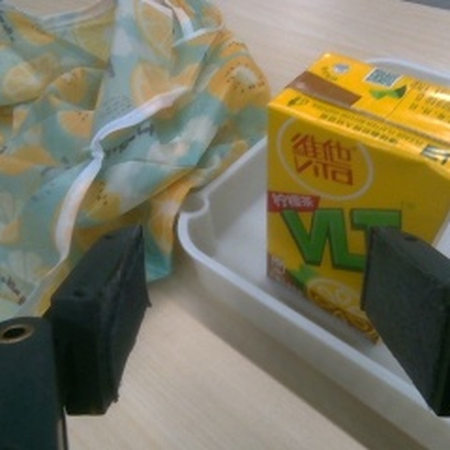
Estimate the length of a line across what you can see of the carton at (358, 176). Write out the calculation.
Physical span ≈ 6.3 cm
Opposite edges: (268, 125), (443, 224)
Span in pixels = √((443 − 268)² + (224 − 125)²) = 201 px
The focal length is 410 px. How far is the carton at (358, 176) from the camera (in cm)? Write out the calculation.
Depth = focal length × physical span / span in pixels = 410 × 6.3 / 201 = 12.9 cm
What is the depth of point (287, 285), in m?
0.21
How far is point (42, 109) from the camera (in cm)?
24.4
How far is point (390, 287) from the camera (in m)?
0.09
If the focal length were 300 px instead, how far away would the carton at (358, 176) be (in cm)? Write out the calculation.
Depth = focal length × physical span / span in pixels = 300 × 6.3 / 201 = 9.4 cm
